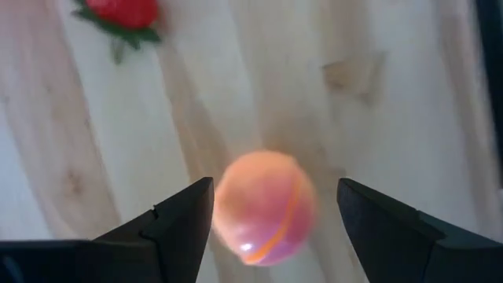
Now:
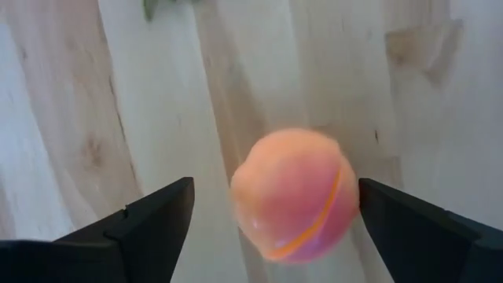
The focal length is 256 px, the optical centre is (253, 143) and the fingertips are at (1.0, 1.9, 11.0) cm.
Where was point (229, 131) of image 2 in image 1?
[194, 155]
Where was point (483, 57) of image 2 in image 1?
[405, 80]
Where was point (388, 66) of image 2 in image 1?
[327, 92]
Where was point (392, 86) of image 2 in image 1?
[331, 109]
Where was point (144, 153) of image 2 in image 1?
[120, 181]
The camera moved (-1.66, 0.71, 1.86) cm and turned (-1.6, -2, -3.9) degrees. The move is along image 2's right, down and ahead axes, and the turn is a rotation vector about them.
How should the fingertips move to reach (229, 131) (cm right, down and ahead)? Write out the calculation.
Same point in image 1: (194, 155)
Lens distortion: small
Corrected for the turn = (194, 155) rotated by (1.6, 2, 3.9) degrees = (203, 144)
Disparity in x = 203 - 229 = -26 px
Pixels from centre = 203 - 253 = -50 px
Depth = (focal length * move right - pixels from centre * move ahead) / disparity = (256 * (-1.66) - (-50) * 1.86) / (-26) = (-424.96 - (-93)) / (-26) = -331.96 / (-26) = 12.8 cm
Right of the camera = (x - centre x) * depth / focal length = (229 - 253) * 12.8 / 256 = -1.2 cm
Down from the camera = (y - centre y) * depth / focal length = (131 - 143) * 12.8 / 256 = -0.6 cm
Offset = (right, down, depth) - fingertips = (-1.2, -0.6, 12.8) - (1.0, 1.9, 11.0) = (-2.2, -2.5, 1.8) cm
Between the fingers? no
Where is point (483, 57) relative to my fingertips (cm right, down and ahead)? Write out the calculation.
Same point in image 1: (405, 80)
Lens distortion: small
Corrected for the turn = (405, 80) rotated by (1.6, 2, 3.9) degrees = (423, 82)
Disparity in x = 423 - 483 = -60 px
Pixels from centre = 423 - 253 = 170 px
Depth = (focal length * move right - pixels from centre * move ahead) / disparity = (256 * (-1.66) - 170 * 1.86) / (-60) = (-424.96 - 316.2) / (-60) = -741.16 / (-60) = 12.4 cm
Right of the camera ≈ 11.3 cm
Down from the camera ≈ -4.2 cm
Offset = (right, down, depth) - fingertips = (11.3, -4.2, 12.4) - (1.0, 1.9, 11.0) = (10.3, -6.1, 1.4) cm
Between the fingers? no
